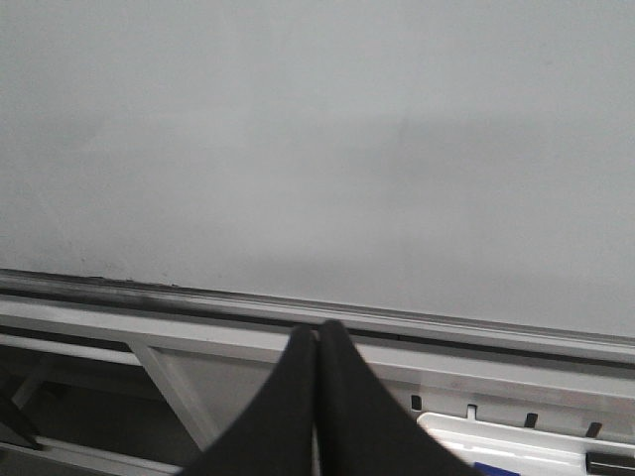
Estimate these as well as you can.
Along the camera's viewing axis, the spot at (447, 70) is 7.3 inches out.
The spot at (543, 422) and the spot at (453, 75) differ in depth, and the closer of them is the spot at (453, 75).
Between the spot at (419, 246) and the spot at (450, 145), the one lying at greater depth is the spot at (419, 246).
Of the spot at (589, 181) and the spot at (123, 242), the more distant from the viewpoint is the spot at (123, 242).
